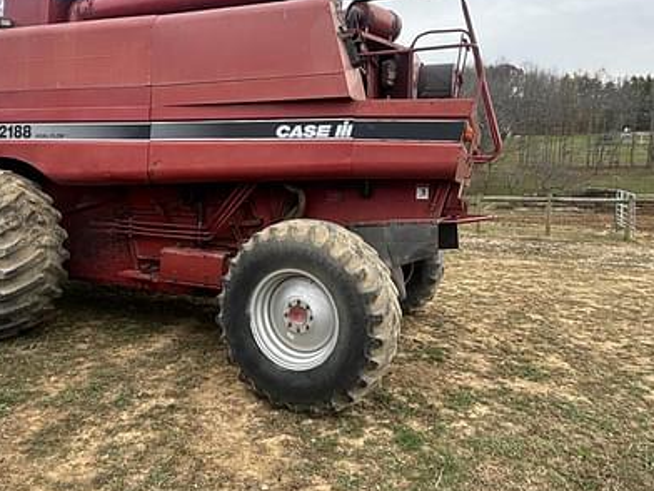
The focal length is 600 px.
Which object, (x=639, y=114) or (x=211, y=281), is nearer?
(x=211, y=281)

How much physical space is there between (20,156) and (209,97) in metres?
1.76

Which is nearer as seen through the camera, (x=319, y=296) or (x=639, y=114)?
(x=319, y=296)

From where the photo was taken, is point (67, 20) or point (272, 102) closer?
point (272, 102)

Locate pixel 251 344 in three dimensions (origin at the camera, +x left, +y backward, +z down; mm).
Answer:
(460, -3662, 585)

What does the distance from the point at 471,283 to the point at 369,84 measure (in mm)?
4449

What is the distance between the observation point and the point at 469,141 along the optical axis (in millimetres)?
4078

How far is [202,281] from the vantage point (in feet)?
14.1

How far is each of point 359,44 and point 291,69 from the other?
1.64 feet

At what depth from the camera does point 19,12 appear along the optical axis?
496cm

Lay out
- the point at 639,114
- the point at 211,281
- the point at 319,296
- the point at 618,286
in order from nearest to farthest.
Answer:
the point at 319,296, the point at 211,281, the point at 618,286, the point at 639,114

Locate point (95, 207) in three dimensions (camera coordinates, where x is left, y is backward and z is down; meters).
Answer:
(1.90, -4.82, -0.31)

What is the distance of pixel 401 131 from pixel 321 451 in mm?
1882

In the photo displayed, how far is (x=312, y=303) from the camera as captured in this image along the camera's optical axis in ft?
11.8

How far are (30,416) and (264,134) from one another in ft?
7.03

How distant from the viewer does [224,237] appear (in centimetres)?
461

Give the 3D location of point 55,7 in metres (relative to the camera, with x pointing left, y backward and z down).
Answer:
(2.36, -4.94, -2.07)

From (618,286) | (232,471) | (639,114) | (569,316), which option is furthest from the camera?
(639,114)

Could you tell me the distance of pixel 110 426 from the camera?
3.24 metres

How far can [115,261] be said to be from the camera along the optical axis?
192 inches

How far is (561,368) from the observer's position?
465cm

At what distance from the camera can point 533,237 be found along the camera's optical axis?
1422cm

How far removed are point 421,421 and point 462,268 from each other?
5.87m
